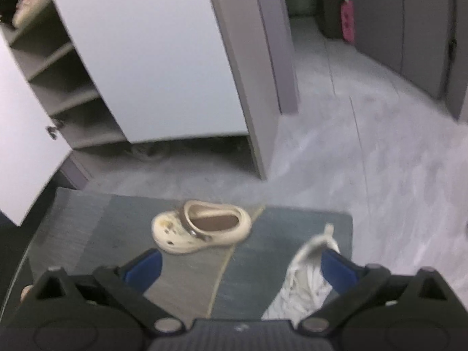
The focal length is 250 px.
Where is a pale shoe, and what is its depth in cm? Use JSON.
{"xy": [201, 225], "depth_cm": 58.8}
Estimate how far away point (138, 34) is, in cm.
43.8
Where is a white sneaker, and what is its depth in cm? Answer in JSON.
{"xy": [305, 290], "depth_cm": 39.8}
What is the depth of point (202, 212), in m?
0.62
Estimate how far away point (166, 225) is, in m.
0.61
